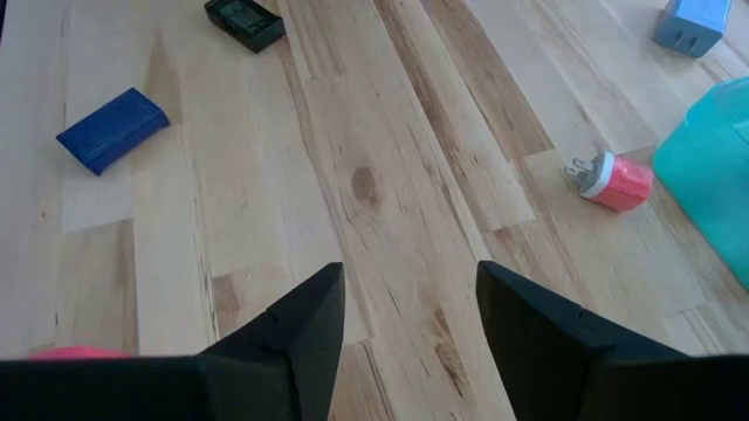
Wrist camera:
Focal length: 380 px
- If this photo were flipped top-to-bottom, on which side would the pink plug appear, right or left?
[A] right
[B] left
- A
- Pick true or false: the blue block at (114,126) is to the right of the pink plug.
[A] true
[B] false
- B
